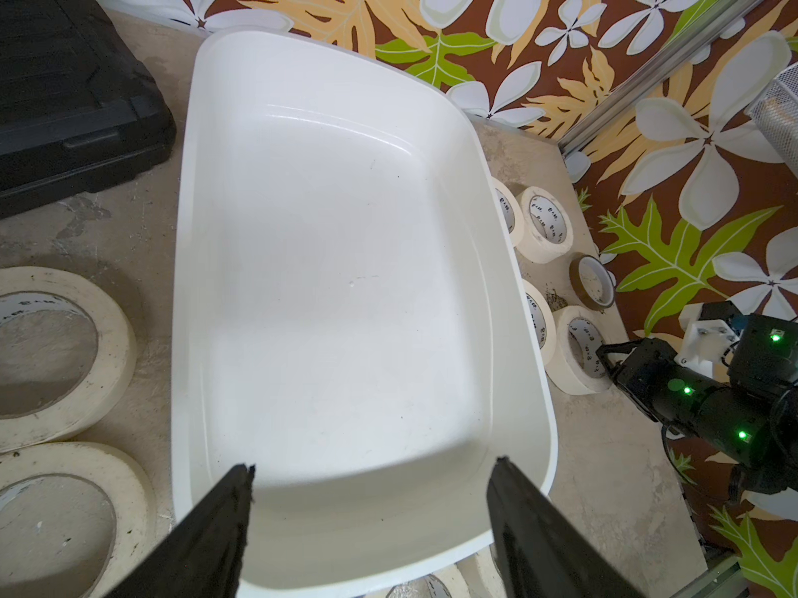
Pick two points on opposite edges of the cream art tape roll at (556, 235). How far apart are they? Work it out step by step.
Real span ≈ 11.8 cm
Opposite edges: (543, 263), (548, 192)
Span in pixels = √((548 − 543)² + (263 − 192)²) = 71 px
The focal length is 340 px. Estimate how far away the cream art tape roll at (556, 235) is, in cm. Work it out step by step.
Depth = focal length × real span ÷ span in pixels = 340 × 11.8 ÷ 71 = 56.5 cm
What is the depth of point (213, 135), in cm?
34.2
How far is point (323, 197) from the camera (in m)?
0.407
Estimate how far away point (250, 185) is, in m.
0.370
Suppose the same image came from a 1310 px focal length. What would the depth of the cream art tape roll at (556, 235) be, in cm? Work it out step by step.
Depth = focal length × real span ÷ span in pixels = 1310 × 11.8 ÷ 71 = 217.7 cm
